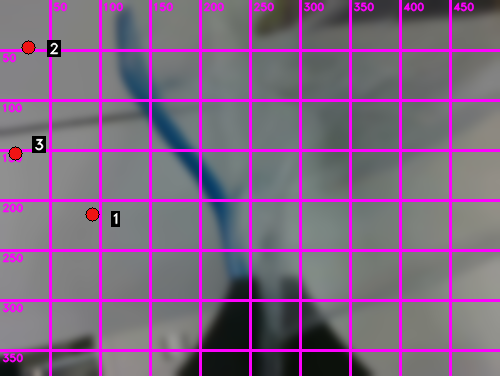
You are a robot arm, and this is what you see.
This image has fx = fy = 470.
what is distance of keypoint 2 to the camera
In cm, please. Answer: 45.6 centimeters
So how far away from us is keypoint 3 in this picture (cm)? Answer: 44.7 centimeters
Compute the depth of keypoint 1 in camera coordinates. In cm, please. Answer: 44.2 centimeters
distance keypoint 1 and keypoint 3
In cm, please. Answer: 9.3 centimeters
